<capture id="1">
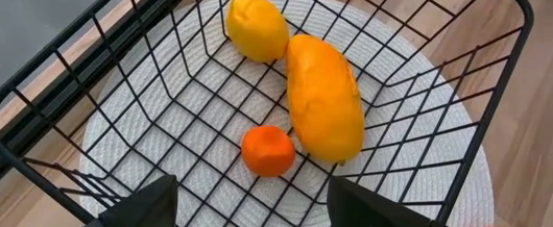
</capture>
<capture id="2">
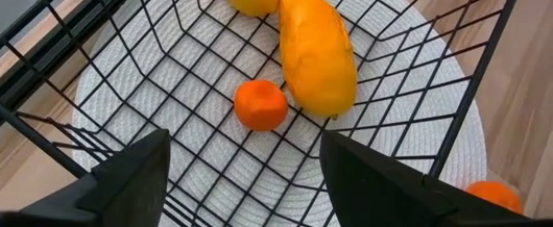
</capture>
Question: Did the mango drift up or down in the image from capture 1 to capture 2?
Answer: Up.

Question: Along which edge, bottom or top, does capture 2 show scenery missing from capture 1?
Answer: Bottom.

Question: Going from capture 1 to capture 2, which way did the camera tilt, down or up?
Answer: Down.

